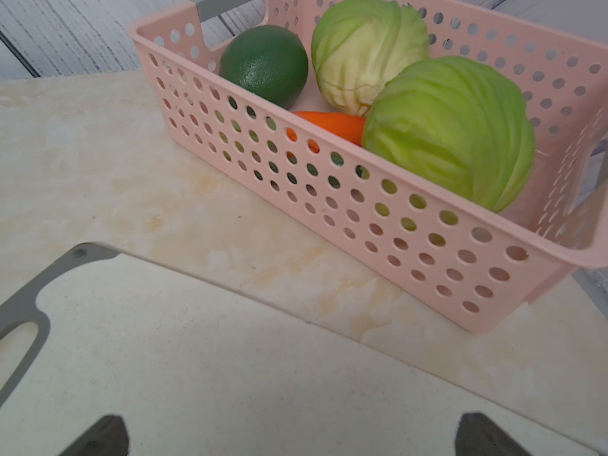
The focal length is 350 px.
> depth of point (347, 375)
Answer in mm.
178 millimetres
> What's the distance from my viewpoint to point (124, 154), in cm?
25.8 centimetres
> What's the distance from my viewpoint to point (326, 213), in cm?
20.2 centimetres
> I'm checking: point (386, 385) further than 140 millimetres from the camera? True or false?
True
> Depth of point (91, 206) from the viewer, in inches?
8.9 inches
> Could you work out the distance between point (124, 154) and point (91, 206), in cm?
5.0 centimetres
